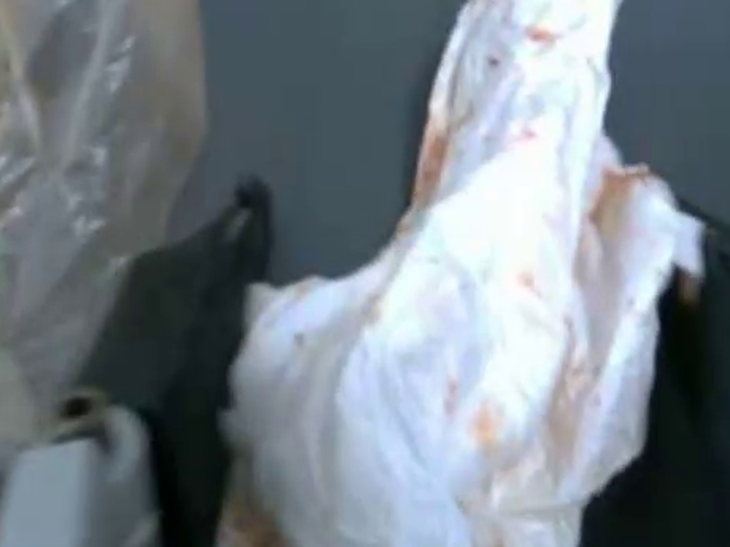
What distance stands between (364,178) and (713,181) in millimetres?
63

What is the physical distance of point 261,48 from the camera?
0.472 feet

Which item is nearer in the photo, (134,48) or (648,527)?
(134,48)

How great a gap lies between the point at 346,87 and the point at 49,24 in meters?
0.06

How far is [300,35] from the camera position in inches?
5.74

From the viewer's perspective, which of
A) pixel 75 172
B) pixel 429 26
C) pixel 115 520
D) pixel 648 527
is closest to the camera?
pixel 115 520

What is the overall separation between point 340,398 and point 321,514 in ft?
0.04

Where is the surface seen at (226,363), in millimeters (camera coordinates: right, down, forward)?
(-18, 9, 103)

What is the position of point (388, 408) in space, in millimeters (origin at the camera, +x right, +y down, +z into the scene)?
(3, 12, 92)

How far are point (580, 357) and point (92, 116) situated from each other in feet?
0.22

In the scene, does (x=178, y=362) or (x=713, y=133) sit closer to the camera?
(x=178, y=362)

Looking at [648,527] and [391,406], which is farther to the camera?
[648,527]

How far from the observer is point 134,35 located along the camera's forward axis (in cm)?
9.8

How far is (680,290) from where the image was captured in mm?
110

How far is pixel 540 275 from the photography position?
3.83 inches

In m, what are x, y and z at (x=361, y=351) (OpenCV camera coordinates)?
(0.000, 0.007, 0.092)

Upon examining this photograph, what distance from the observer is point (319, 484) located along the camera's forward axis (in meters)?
0.10

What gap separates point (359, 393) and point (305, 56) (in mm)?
66

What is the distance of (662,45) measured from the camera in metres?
0.15

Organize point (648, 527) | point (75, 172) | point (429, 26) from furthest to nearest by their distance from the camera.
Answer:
point (429, 26) > point (648, 527) > point (75, 172)

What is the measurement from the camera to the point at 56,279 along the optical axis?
0.10 meters

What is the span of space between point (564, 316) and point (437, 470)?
2.2 cm

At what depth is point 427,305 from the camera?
9.4cm
